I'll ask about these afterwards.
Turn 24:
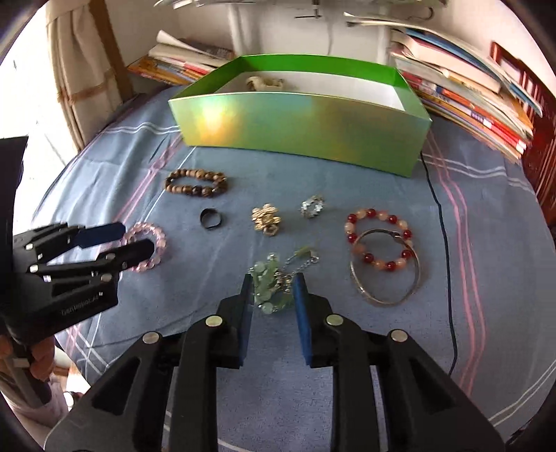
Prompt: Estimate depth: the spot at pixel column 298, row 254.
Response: ~15.7 cm

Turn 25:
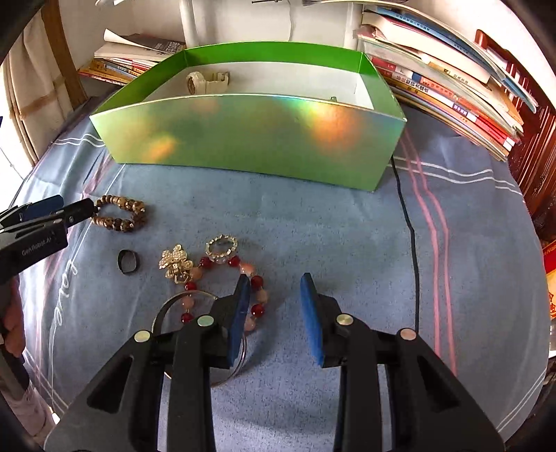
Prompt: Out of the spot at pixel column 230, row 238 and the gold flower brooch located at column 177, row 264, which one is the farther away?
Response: the spot at pixel column 230, row 238

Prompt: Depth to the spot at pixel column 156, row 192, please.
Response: ~16.8 cm

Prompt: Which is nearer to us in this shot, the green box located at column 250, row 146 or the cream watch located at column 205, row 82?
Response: the green box

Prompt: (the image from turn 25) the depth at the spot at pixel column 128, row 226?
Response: ~14.2 cm

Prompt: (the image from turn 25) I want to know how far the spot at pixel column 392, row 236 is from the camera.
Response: ~14.2 cm

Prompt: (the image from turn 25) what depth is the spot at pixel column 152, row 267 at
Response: ~13.3 cm

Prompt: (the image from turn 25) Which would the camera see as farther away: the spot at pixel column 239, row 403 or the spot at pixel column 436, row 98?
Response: the spot at pixel column 436, row 98

